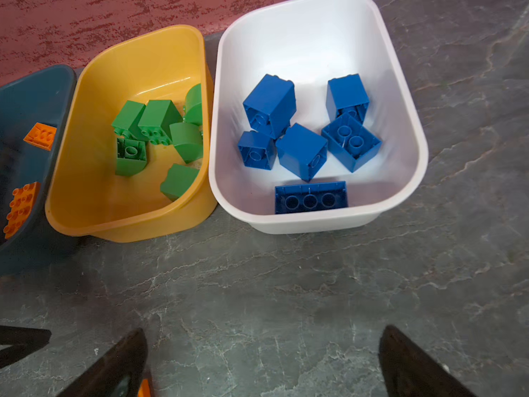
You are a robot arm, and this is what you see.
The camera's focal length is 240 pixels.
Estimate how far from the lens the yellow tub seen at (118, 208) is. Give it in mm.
~282 mm
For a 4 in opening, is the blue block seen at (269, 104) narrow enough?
yep
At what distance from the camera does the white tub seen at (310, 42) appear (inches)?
~11.6 in
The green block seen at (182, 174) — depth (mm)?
~242 mm
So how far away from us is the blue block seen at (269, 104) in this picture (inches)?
~8.3 in
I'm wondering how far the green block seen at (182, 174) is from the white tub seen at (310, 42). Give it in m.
~0.220 m
